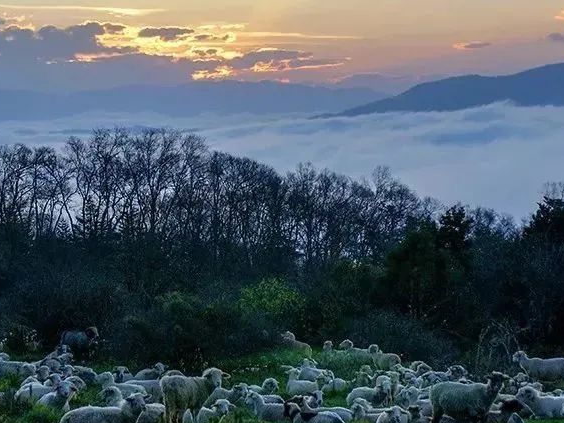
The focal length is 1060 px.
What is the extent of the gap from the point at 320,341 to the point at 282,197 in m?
30.7

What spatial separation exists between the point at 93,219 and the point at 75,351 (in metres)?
39.8

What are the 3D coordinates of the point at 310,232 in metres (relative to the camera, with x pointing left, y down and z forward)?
(-2.06, 1.51, 77.04)

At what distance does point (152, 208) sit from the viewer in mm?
73427

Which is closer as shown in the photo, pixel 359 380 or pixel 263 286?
pixel 359 380

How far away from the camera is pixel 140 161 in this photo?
76.4m

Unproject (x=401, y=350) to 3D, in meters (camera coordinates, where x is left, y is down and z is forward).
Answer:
(-4.43, 5.15, 39.71)

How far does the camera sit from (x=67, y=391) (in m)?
22.2

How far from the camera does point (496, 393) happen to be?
20.0 metres

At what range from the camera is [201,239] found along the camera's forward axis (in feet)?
235

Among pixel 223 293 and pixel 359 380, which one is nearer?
pixel 359 380

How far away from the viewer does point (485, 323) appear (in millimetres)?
47501

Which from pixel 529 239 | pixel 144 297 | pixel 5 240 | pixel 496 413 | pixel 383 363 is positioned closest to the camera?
pixel 496 413

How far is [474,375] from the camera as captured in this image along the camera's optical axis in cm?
2828

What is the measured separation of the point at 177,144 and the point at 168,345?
48269mm

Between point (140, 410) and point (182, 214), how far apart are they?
53.2 metres

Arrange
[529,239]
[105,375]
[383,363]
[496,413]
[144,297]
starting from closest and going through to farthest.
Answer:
1. [496,413]
2. [105,375]
3. [383,363]
4. [144,297]
5. [529,239]

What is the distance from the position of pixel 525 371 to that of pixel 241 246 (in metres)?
39.0

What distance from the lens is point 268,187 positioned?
76055 mm

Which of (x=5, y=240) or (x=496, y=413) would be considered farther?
(x=5, y=240)

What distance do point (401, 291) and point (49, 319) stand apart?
17.8 metres

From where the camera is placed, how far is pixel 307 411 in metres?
21.9

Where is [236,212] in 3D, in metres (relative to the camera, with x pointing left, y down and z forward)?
(3.16, 0.07, 73.80)
